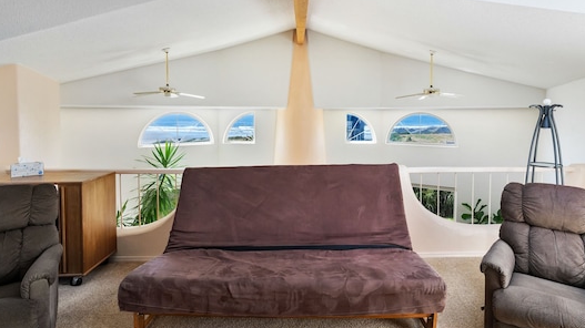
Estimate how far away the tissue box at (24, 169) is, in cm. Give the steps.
Opposite edges: (9, 170), (43, 168)
Physical size: about 30.5 cm
Apparent size = sqrt((43 - 9)^2 + (170 - 168)^2) = 34 px
Focal length: about 310 px
Depth = focal length * physical size / apparent size = 310 * 30.5 / 34 = 278.1 cm
